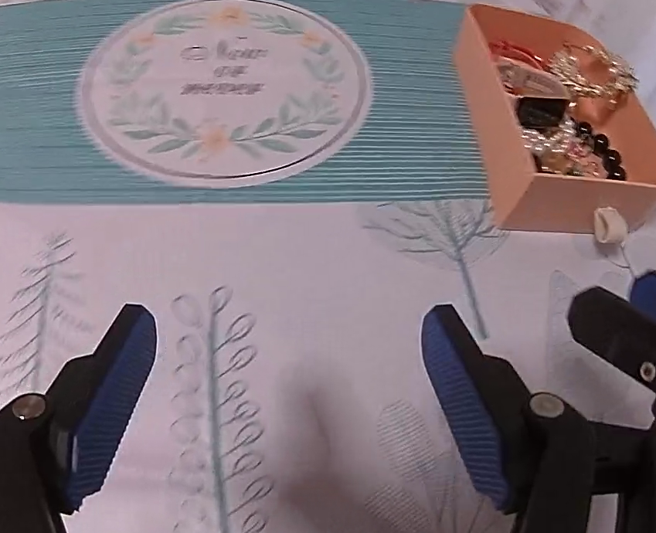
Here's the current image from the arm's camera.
viewer distance to point (409, 339) - 0.224 metres
point (586, 202) observed depth - 0.241 metres
point (636, 282) camera distance - 0.153 metres
point (153, 303) depth (from camera) - 0.214 metres
